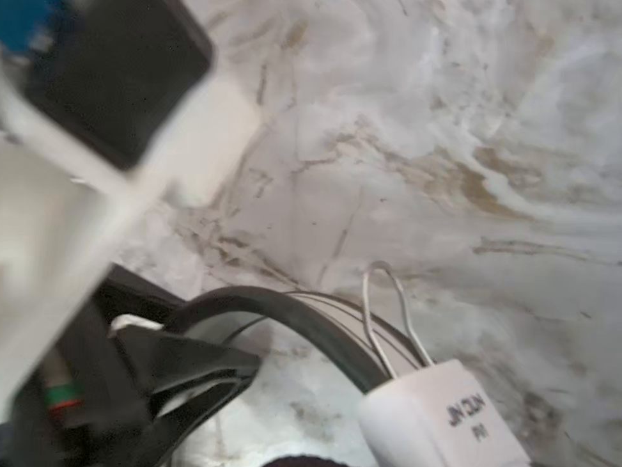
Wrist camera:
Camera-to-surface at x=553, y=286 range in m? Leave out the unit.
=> 0.15
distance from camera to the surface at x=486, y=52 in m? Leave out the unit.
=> 0.18
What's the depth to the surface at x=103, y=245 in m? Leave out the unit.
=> 0.08
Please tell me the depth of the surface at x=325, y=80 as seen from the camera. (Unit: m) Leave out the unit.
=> 0.20
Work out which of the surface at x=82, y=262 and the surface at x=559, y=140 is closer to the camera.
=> surface at x=82, y=262
